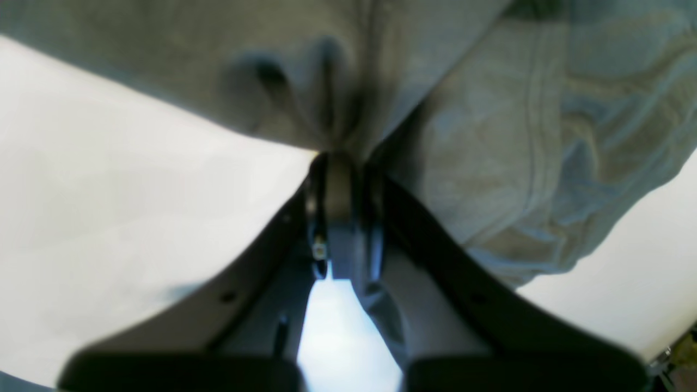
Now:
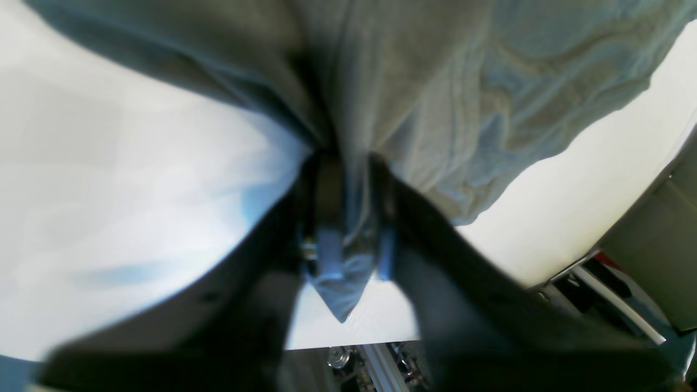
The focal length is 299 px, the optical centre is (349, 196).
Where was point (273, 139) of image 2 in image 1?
hidden
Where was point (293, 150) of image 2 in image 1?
hidden
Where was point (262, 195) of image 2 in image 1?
hidden
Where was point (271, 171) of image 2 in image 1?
hidden
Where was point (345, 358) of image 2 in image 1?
out of view
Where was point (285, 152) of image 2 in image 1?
hidden
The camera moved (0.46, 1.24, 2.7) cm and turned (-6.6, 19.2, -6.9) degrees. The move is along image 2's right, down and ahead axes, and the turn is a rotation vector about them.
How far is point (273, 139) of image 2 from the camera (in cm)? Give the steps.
Same point in image 1: hidden, so can't triangulate
Depth by eye ≈ 10.6 cm
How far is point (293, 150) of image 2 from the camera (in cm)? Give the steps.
Same point in image 1: hidden, so can't triangulate
Depth by eye ≈ 11.3 cm
